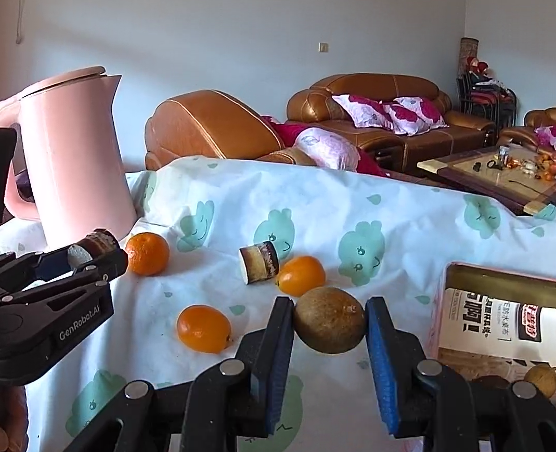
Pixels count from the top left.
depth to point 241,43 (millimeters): 2193
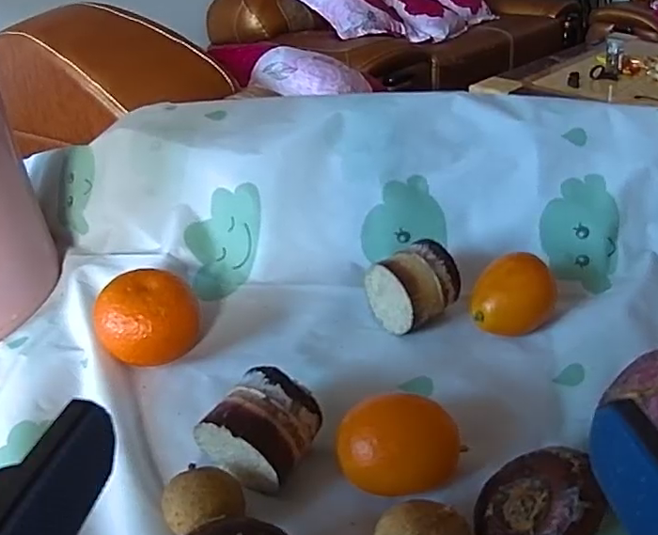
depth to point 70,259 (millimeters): 318
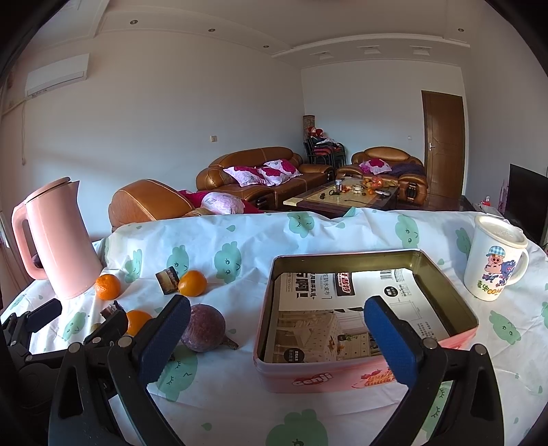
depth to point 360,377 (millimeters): 124
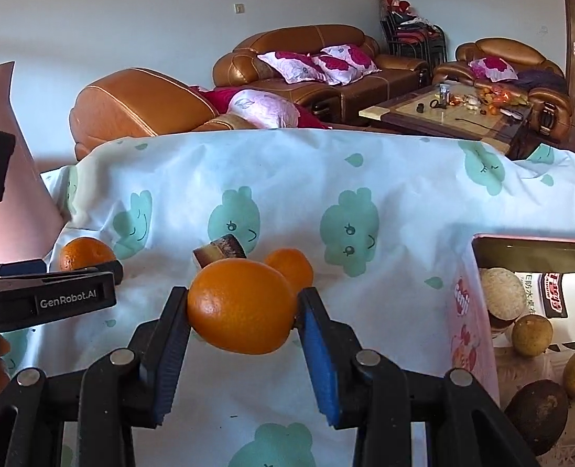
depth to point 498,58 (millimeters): 2534
